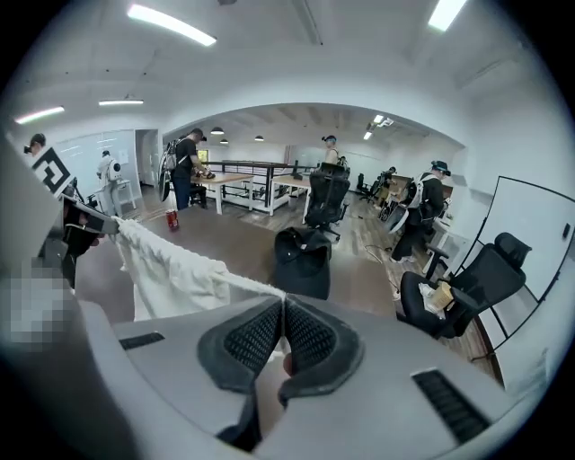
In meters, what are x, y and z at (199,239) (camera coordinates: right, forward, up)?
(-0.373, 0.525, -0.050)

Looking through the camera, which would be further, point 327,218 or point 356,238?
point 356,238

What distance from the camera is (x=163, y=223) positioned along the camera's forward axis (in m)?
0.593

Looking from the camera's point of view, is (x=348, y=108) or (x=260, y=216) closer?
(x=348, y=108)

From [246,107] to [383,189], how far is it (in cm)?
470.4

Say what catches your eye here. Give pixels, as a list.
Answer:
- white cord drawstring [249,285]

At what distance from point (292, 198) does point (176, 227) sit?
2.953m

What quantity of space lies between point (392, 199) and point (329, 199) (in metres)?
3.281

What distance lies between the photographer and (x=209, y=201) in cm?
322.5

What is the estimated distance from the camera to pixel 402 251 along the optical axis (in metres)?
1.652

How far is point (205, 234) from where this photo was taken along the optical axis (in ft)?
1.866

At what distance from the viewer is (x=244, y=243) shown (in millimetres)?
542

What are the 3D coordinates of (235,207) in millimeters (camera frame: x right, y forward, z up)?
(-1151, 3002, 480)

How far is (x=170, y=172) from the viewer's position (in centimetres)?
160.2

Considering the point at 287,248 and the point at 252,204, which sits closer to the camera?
the point at 287,248

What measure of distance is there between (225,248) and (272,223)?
1969mm

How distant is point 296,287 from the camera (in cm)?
36.0

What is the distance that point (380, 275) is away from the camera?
444mm
